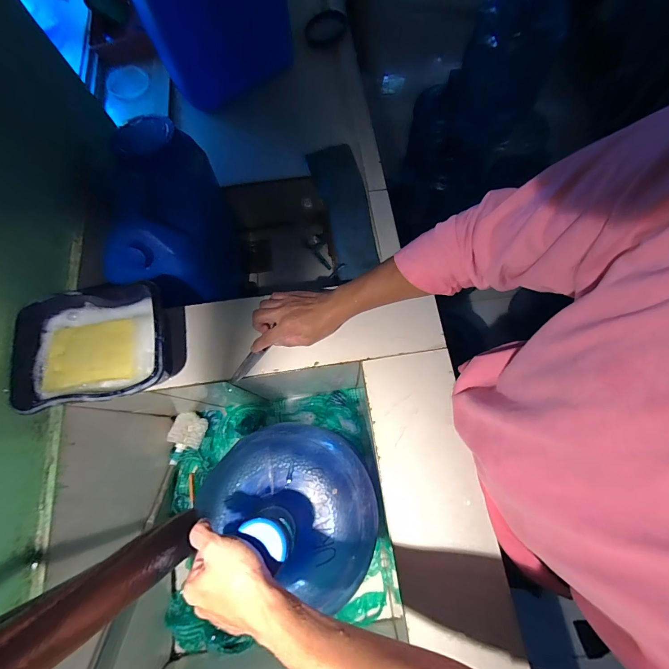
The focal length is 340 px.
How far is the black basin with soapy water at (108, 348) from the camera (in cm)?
51.8
